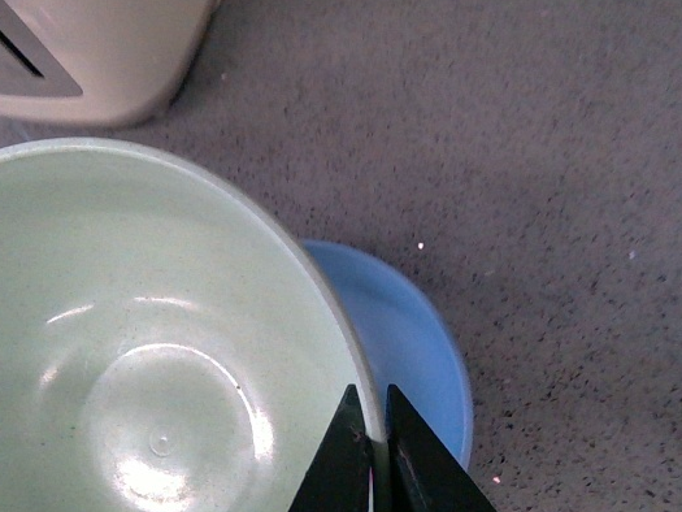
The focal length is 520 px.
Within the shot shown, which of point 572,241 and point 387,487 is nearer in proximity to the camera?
point 387,487

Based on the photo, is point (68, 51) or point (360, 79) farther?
point (360, 79)

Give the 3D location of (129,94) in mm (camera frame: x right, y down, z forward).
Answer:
(-112, -85, 271)

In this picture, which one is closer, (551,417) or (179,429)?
(179,429)

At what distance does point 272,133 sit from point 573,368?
0.189 meters

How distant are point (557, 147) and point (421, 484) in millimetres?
225

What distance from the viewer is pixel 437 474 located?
0.243 feet

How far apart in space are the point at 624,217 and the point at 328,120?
0.500 feet

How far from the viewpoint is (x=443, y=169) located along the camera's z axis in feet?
0.859

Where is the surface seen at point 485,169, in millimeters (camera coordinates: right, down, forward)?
(70, -42, 259)

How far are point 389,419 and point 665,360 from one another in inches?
7.05

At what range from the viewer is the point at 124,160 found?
9.4 centimetres

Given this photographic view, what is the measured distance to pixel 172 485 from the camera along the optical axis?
135 mm

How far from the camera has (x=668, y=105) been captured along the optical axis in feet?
0.849

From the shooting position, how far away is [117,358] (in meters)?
0.141

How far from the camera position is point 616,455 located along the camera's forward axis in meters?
0.204

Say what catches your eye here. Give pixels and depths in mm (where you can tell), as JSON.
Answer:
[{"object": "green bowl", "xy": [94, 395], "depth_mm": 140}, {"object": "blue bowl", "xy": [411, 355]}]

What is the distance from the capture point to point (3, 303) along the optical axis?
0.429ft
